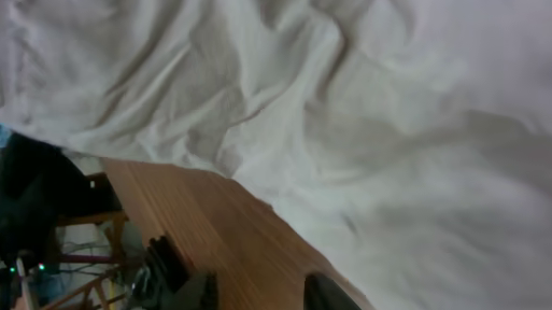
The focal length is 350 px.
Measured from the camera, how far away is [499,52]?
0.171 metres

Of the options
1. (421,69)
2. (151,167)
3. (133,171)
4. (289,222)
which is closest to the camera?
(421,69)

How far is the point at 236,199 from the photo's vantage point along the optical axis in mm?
315

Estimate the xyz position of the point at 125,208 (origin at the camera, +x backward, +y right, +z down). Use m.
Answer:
(-0.497, -0.219, 0.078)

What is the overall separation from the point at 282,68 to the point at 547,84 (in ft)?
0.505

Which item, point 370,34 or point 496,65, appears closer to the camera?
point 496,65

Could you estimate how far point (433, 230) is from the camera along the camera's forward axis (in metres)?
0.196

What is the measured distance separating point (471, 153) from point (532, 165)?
25 millimetres

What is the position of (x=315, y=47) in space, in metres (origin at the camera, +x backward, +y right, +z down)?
(-0.241, 0.027, -0.073)

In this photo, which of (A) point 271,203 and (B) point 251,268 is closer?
(A) point 271,203

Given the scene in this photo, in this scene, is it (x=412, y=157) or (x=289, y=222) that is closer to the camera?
(x=412, y=157)

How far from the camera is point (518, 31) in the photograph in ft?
0.542

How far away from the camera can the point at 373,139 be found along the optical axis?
21.8 centimetres

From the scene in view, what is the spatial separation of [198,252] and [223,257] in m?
0.044

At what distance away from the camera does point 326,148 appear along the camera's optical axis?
0.793 ft

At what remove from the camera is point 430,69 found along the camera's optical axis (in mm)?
193

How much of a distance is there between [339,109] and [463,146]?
79 mm

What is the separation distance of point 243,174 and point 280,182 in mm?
31

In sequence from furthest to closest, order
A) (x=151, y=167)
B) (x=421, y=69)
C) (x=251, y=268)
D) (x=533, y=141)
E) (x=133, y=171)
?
(x=133, y=171)
(x=151, y=167)
(x=251, y=268)
(x=421, y=69)
(x=533, y=141)

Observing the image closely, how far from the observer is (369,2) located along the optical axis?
0.216 m

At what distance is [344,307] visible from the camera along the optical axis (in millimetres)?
70

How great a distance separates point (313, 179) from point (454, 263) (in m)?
0.100

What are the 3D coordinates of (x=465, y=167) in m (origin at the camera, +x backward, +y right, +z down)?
(-0.183, 0.097, 0.006)
